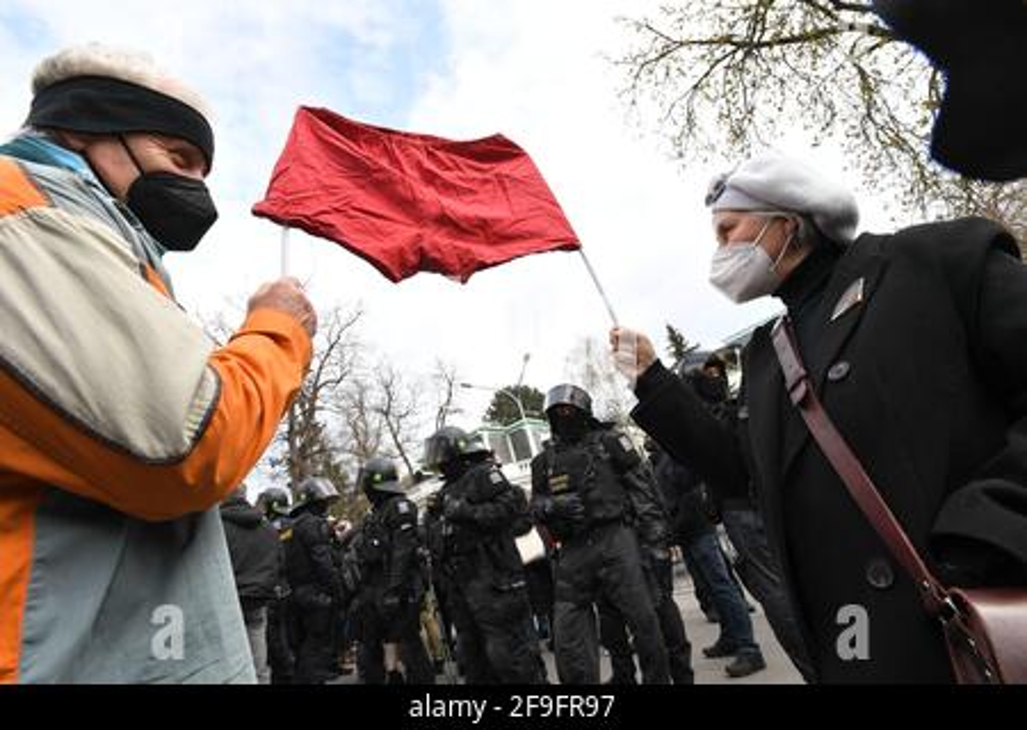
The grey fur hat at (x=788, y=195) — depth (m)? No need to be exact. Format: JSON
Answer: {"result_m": 1.7}
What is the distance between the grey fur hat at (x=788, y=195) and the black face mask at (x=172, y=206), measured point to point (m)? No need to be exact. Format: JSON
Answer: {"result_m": 0.9}
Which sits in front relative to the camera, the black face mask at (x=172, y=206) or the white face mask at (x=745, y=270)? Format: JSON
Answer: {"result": "black face mask"}
